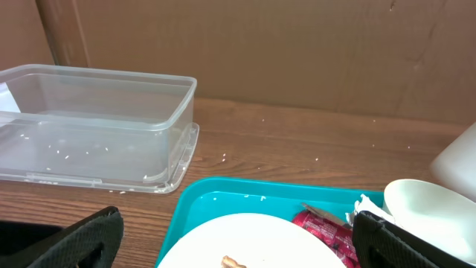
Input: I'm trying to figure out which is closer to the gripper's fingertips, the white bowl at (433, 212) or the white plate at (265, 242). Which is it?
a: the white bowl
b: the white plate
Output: b
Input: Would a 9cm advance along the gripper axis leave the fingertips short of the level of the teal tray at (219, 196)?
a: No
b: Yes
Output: b
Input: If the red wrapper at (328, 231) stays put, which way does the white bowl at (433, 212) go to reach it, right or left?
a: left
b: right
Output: a
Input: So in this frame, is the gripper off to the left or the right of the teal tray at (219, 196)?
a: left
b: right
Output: b
